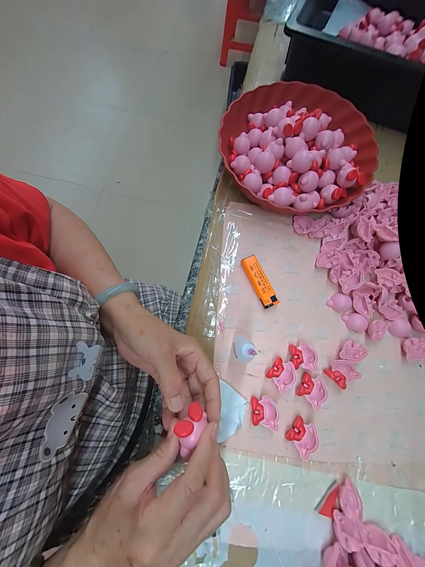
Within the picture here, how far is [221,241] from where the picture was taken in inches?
13.07

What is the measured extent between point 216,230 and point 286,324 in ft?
0.590

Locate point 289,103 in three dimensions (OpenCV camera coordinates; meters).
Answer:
(0.137, -0.320, 0.372)

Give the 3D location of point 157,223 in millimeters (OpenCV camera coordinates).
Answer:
(-356, -384, 1342)

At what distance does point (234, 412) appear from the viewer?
26.3 centimetres

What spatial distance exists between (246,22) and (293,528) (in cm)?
305.3

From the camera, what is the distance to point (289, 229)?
0.343 metres

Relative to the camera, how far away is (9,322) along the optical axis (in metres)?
0.144

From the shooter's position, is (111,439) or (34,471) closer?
(34,471)

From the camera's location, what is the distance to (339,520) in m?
0.235

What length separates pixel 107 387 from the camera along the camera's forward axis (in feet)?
0.795

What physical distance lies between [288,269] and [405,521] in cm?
32.8

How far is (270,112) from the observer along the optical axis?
0.350 metres

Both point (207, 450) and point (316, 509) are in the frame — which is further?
point (316, 509)

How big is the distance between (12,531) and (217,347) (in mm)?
221

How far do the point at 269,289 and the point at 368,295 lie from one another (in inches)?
5.65

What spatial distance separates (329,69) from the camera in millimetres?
452

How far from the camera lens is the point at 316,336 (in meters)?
0.300

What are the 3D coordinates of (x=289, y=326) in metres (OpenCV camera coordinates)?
(0.110, 0.062, 0.300)

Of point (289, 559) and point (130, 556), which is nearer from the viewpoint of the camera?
point (130, 556)

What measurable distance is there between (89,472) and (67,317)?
0.196 meters
